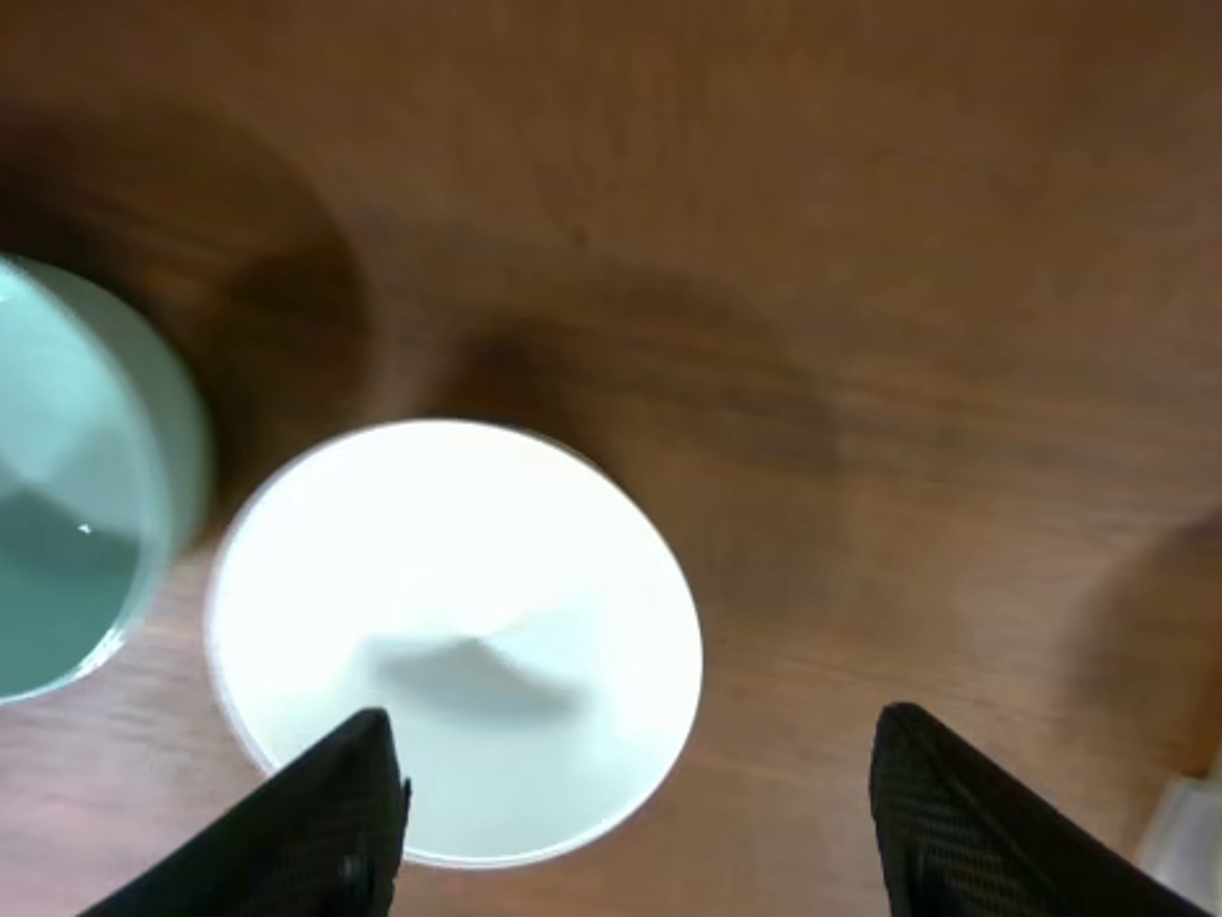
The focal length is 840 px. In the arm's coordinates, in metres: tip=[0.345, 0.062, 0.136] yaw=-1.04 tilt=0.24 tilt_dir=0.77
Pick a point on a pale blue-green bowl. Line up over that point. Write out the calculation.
Pale blue-green bowl: at (14, 466)
Spot straight below the gripper: (675, 459)
Offset right in the picture: about -0.197 m
Offset up in the picture: about -0.005 m
Picture right, in the arm's axes = (cos(yaw), sin(yaw)) = (cos(-1.04), sin(-1.04)) = (0.506, -0.862)
Picture up, in the arm's axes = (-sin(yaw), cos(yaw)) = (0.862, 0.506)
Move = offset right * picture right + offset up * picture up = -0.197 * (0.506, -0.862) + (-0.005) * (0.862, 0.506) = (-0.104, 0.167) m
Goal = tip + move = (0.345, 0.062) + (-0.104, 0.167) = (0.241, 0.229) m
Distance to move = sqrt((-0.104)^2 + 0.167^2) = 0.197 m
Lined up already (within 0.02 m)? 0.197 >= 0.02, so no
